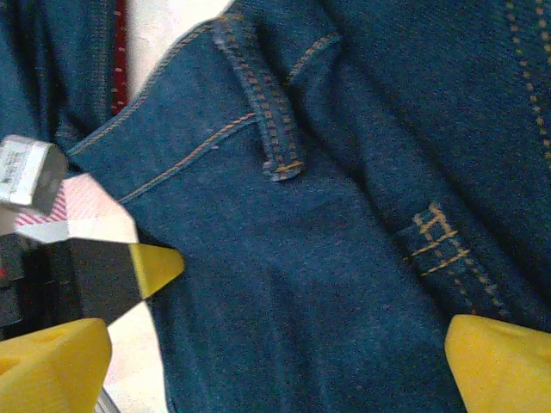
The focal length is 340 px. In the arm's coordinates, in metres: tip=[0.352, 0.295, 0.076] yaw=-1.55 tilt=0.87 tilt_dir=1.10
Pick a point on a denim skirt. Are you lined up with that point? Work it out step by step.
Denim skirt: at (301, 284)
Spot straight below the gripper: (362, 296)
Gap right in the image ≈ -0.029 m
Gap up in the image ≈ -0.002 m
Image right, in the arm's axes = (cos(yaw), sin(yaw)) = (cos(-1.55), sin(-1.55)) = (0.021, -1.000)
Image up, in the arm's axes = (-sin(yaw), cos(yaw)) = (1.000, 0.021)
Move = gap right × image right + gap up × image up = -0.029 × (0.021, -1.000) + (-0.002) × (1.000, 0.021) = (-0.003, 0.029) m
Goal = tip + move = (0.352, 0.295) + (-0.003, 0.029) = (0.349, 0.324) m
Distance to move = √((-0.003)² + 0.029²) = 0.029 m
Lined up (within 0.02 m)? 0.029 ≥ 0.02, so no
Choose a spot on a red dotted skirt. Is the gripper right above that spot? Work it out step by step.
Red dotted skirt: at (120, 52)
Spot straight below the gripper: (362, 296)
Gap right in the image ≈ -0.245 m
Gap up in the image ≈ 0.154 m
Image right, in the arm's axes = (cos(yaw), sin(yaw)) = (cos(-1.55), sin(-1.55)) = (0.021, -1.000)
Image up, in the arm's axes = (-sin(yaw), cos(yaw)) = (1.000, 0.021)
Move = gap right × image right + gap up × image up = -0.245 × (0.021, -1.000) + 0.154 × (1.000, 0.021) = (0.149, 0.248) m
Goal = tip + move = (0.352, 0.295) + (0.149, 0.248) = (0.501, 0.543) m
Distance to move = √(0.149² + 0.248²) = 0.289 m
Lined up (within 0.02 m)? 0.289 ≥ 0.02, so no
